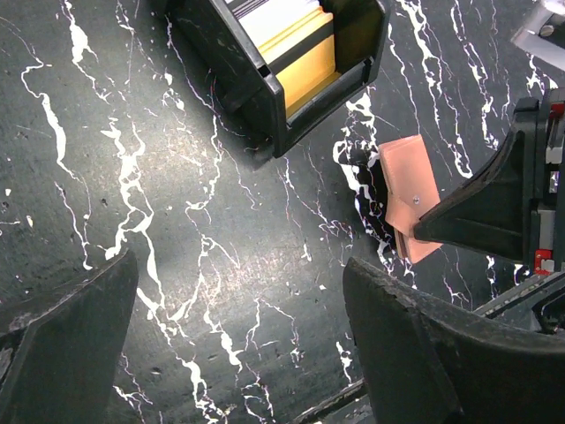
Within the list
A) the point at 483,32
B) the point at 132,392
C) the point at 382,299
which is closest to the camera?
the point at 382,299

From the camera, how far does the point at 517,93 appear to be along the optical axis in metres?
0.462

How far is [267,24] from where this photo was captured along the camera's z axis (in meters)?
0.287

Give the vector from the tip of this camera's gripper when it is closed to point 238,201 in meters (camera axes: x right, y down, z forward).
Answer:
(-0.019, -0.028, 0.167)

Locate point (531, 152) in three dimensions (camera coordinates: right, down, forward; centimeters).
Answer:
(15.8, -3.8, 25.9)

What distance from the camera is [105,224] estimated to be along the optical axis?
27.0 cm

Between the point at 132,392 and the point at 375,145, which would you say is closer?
the point at 132,392

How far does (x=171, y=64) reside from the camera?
11.60 inches

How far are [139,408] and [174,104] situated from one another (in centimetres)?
23.5

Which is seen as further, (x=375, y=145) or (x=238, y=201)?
(x=375, y=145)

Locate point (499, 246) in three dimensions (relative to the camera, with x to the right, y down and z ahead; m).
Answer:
(0.158, 0.026, 0.295)

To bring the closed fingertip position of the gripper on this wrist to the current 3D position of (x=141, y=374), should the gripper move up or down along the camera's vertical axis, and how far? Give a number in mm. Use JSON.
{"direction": "down", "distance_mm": 104}

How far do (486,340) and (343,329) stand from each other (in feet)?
0.974

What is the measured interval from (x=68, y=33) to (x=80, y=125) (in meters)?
0.068

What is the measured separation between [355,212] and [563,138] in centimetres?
16.2

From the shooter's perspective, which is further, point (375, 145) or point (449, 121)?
point (449, 121)

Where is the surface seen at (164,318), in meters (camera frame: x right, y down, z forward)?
(-0.091, 0.082, 0.286)

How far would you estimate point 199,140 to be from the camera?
0.992 ft

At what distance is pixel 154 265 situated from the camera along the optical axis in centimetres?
28.4

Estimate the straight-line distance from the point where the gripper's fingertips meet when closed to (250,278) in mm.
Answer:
173

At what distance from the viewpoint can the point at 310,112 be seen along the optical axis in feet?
0.991

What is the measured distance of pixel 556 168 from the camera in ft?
0.853

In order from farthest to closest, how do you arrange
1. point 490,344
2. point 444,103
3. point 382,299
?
point 444,103, point 382,299, point 490,344

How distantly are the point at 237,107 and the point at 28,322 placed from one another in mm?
245

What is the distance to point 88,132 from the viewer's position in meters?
0.267

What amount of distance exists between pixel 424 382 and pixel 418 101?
0.363 metres

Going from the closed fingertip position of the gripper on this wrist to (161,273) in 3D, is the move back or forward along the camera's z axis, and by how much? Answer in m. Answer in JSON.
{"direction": "forward", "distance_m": 0.138}
